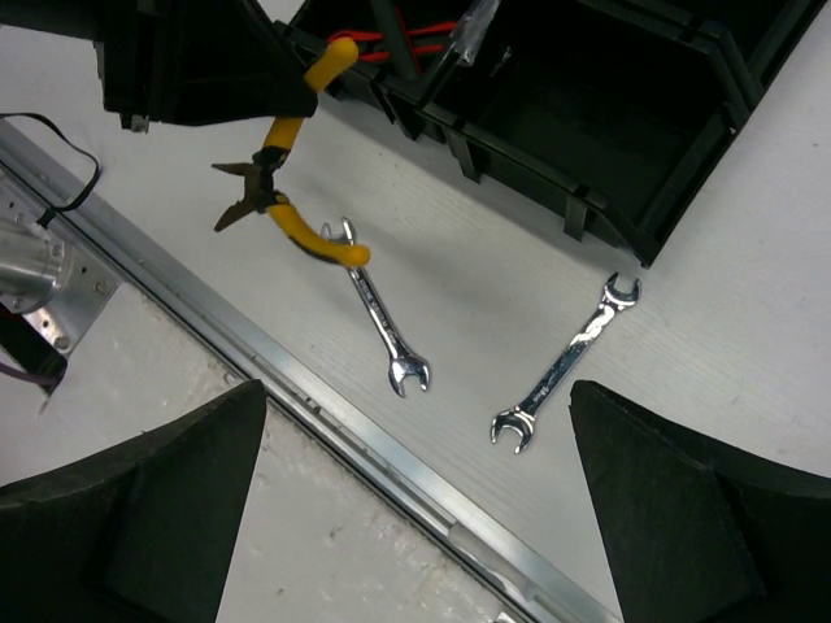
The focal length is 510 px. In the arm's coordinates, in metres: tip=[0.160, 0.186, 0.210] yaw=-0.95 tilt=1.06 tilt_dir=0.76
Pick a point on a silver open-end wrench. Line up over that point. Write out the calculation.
Silver open-end wrench: at (521, 418)
Going straight down, the gripper lands at: (495, 409)
Error right in the image ≈ 0.018 m
Error up in the image ≈ -0.006 m
Image right, in the arm's axes = (cos(yaw), sin(yaw)) = (cos(-0.95), sin(-0.95)) = (0.582, -0.813)
Image up, in the arm's axes = (-sin(yaw), cos(yaw)) = (0.813, 0.582)
Move = error right · image right + error up · image up = 0.018 · (0.582, -0.813) + (-0.006) · (0.813, 0.582) = (0.006, -0.018) m
Goal = tip + move = (0.160, 0.186) + (0.006, -0.018) = (0.166, 0.168) m
Distance to move = √(0.006² + (-0.018)²) = 0.019 m
Lined up to begin with (within 0.02 m)? 0.019 < 0.02, so yes
